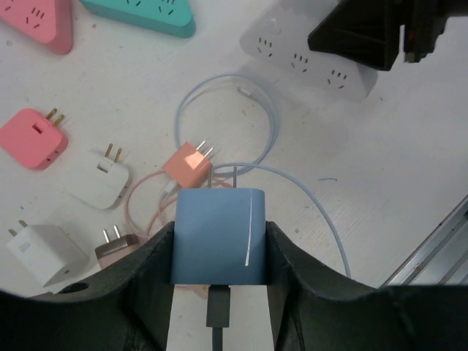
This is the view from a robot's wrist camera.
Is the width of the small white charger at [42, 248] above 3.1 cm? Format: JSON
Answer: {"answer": true}
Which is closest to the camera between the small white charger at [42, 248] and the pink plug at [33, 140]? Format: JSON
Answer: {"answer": "small white charger"}
